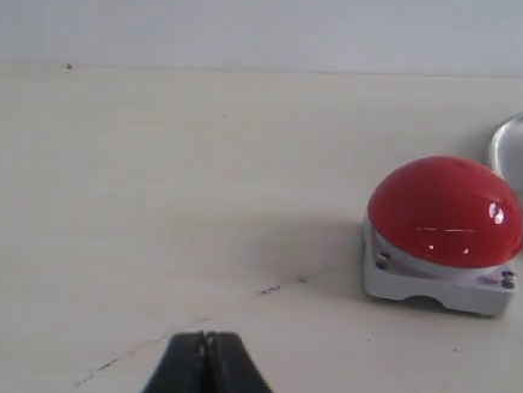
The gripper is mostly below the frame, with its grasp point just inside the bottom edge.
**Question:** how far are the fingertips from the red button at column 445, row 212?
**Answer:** It's 26.4cm.

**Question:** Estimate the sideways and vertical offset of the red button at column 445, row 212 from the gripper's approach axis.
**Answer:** It's 13.9cm right and 4.4cm down.

